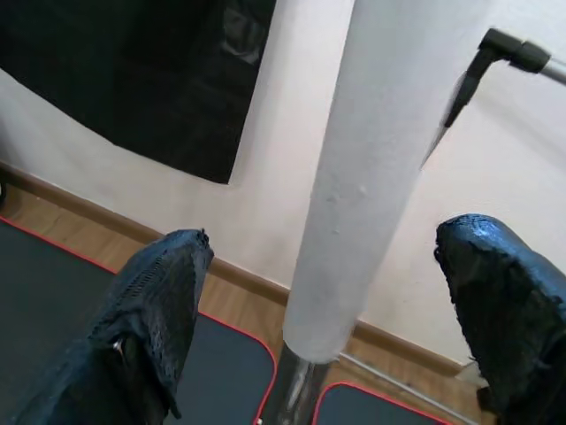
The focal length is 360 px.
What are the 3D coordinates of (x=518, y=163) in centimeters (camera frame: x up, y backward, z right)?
(7.0, -54.5, 35.8)

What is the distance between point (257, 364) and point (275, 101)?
0.408m

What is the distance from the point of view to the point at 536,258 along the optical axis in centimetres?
7.2

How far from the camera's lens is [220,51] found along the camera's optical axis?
52.8 centimetres

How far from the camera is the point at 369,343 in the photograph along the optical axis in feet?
3.160

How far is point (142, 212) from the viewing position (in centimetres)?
90.3

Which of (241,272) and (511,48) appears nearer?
(511,48)

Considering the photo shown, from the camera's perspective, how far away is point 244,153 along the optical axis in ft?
2.264

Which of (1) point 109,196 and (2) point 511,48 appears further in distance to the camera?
(1) point 109,196

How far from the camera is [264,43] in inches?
19.93

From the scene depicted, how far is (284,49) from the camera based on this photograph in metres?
0.545

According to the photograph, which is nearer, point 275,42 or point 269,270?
point 275,42

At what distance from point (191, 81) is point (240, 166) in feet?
0.640

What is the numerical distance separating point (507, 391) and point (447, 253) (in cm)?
3.3

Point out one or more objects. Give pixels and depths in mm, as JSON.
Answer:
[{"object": "broom handle", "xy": [407, 388], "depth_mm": 900}]

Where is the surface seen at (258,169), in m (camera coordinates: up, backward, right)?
(0.078, -0.707, -0.047)

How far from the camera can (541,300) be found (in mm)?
65
